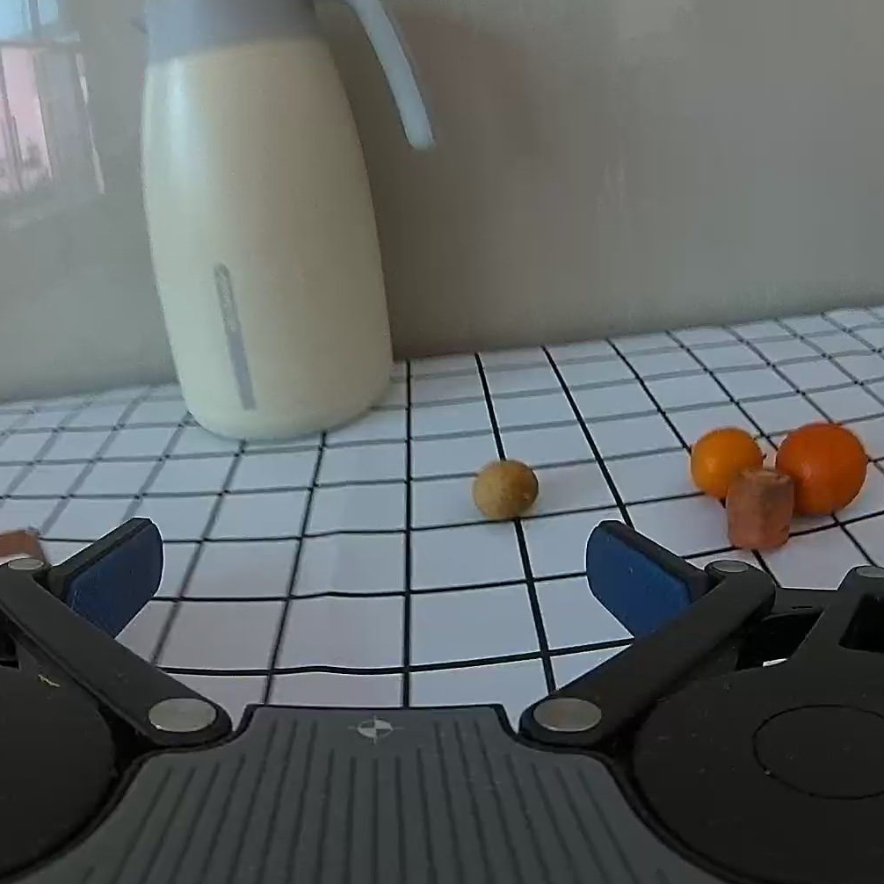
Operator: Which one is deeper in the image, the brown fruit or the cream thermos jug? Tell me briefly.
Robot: The more distant is the cream thermos jug.
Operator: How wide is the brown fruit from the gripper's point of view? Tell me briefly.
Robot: Looks like 2.9 centimeters.
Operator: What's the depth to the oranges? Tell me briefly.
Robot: About 22.4 centimeters from the camera.
